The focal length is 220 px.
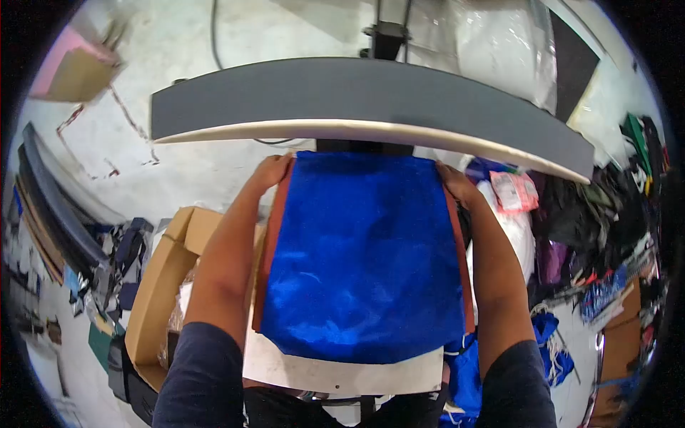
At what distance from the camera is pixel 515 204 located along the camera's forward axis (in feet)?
1.839

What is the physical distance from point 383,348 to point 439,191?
34.8 centimetres

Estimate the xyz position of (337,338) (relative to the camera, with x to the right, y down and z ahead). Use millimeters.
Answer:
(-4, 180, 312)

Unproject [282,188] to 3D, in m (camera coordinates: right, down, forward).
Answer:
(-0.120, -0.074, 0.446)

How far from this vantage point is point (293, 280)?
0.344 meters

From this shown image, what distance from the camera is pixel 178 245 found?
1.888ft

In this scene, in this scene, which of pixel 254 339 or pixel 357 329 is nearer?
pixel 357 329

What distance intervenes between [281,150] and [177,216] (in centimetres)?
44.9

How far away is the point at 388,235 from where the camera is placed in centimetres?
39.4

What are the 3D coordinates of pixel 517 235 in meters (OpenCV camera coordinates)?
(0.608, 0.038, 0.574)

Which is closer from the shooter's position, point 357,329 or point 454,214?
point 357,329

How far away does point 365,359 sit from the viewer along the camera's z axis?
1.038ft

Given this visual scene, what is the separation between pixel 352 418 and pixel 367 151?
118.9 centimetres

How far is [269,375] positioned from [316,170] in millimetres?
485

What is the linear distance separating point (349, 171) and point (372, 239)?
0.555 ft

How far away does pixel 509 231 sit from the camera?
1.923 feet

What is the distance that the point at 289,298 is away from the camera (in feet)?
1.082

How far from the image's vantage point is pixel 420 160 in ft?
1.681

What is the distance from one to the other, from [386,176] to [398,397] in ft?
2.030

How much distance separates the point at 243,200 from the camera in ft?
1.126
